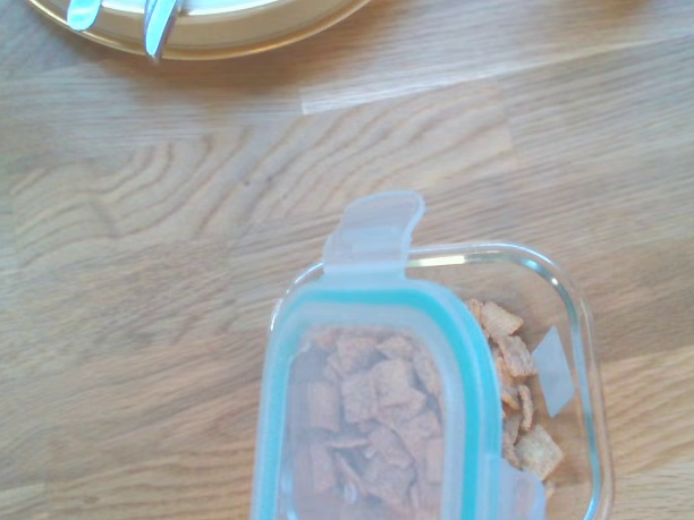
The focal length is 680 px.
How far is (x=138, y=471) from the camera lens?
318 millimetres

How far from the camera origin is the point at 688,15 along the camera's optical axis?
35.1 cm

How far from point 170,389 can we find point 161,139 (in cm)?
12.5

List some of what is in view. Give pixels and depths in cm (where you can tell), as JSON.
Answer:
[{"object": "tub", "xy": [557, 330], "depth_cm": 32.2}, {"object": "lid", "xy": [369, 419]}]

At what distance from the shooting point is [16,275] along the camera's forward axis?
33.7 cm

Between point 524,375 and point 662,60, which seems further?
point 662,60

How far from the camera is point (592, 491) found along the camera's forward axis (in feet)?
1.012

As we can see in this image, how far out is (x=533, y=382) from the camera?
319 mm

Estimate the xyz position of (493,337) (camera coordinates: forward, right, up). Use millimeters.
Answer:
(316, 69, -36)

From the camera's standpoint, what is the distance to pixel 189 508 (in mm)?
314

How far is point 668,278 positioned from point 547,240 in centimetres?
6.0

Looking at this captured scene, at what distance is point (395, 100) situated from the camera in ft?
1.139

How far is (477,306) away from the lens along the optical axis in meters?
0.321

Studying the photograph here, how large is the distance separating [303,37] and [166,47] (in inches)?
2.55

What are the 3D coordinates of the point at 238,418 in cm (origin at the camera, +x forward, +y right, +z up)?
(32.1, -5.1, -7.5)

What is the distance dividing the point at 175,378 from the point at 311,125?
0.142m

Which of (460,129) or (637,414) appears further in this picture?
(460,129)
